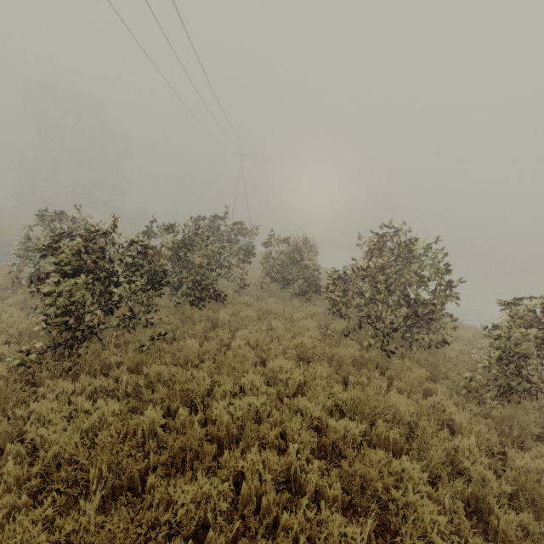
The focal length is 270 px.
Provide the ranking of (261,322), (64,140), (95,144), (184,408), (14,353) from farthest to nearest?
(64,140)
(95,144)
(261,322)
(14,353)
(184,408)

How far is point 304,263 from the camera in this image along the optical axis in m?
12.3

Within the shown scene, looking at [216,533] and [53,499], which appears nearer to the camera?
[216,533]

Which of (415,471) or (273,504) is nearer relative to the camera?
(273,504)

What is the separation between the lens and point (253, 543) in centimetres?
300

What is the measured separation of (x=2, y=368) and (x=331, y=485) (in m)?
5.78

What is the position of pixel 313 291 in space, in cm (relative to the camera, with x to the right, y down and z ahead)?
(184, 86, 1216)

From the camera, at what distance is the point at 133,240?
18.1 ft

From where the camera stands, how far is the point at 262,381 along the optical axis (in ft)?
18.2

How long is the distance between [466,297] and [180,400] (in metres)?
24.2

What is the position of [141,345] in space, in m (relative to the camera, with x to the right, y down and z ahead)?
(-3.06, 1.72, 6.38)

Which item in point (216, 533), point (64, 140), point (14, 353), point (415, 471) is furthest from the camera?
point (64, 140)

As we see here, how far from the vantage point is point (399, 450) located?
452 centimetres

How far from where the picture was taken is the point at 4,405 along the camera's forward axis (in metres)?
4.12

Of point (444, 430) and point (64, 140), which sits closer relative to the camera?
point (444, 430)

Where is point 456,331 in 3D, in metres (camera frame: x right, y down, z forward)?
(6.45, 2.09, 9.48)

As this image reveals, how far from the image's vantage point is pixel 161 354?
6258 mm

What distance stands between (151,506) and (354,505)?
257cm

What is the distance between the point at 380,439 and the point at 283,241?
8281 millimetres

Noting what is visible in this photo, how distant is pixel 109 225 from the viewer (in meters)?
5.48
